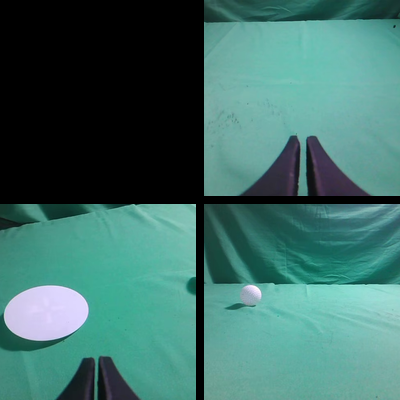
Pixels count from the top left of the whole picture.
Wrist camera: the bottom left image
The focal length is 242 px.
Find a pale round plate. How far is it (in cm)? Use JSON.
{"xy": [46, 313], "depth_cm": 35.1}
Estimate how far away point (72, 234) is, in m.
0.586
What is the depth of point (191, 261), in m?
0.419
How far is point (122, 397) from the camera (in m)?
0.081
